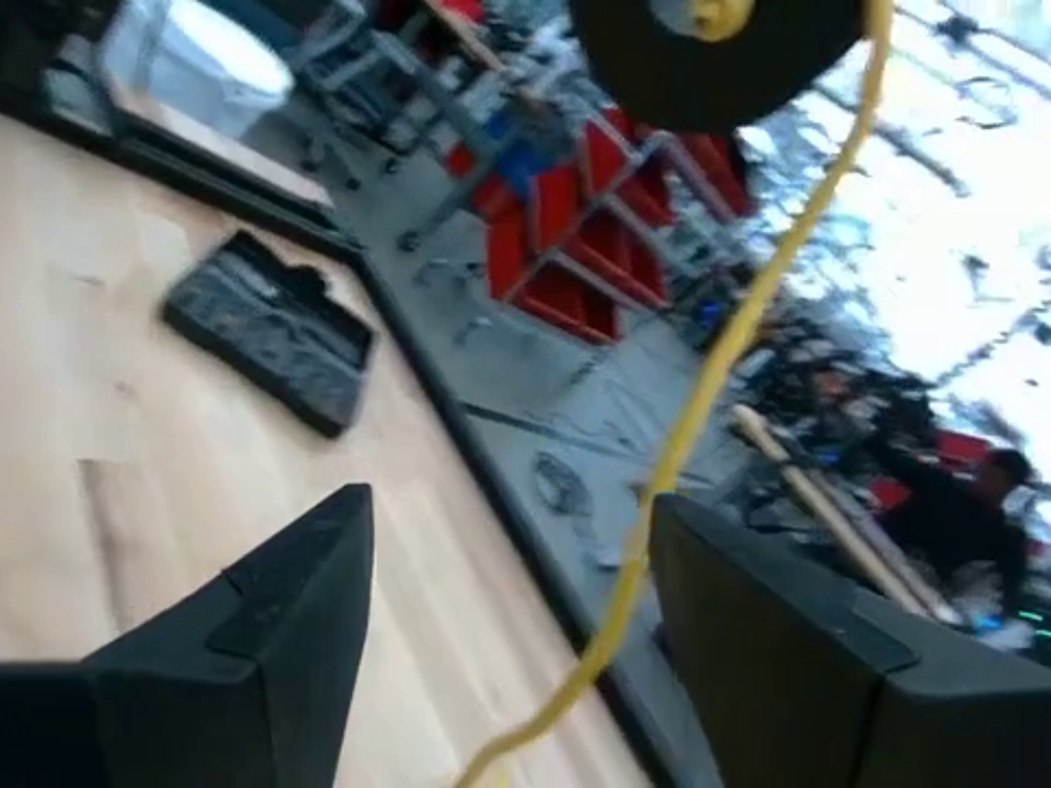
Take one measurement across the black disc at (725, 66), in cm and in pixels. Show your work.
Real span ≈ 5.3 cm
Edges: (592, 66), (828, 66)
Span in pixels = 828 − 592 = 236 px
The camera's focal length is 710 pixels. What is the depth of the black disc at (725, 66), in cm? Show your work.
Depth = focal length × real span / span in pixels = 710 × 5.3 / 236 = 15.9 cm
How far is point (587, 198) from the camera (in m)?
3.055
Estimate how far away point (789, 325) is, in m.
4.413
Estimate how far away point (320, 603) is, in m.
0.074
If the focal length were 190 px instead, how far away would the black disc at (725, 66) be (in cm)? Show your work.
Depth = focal length × real span / span in pixels = 190 × 5.3 / 236 = 4.3 cm
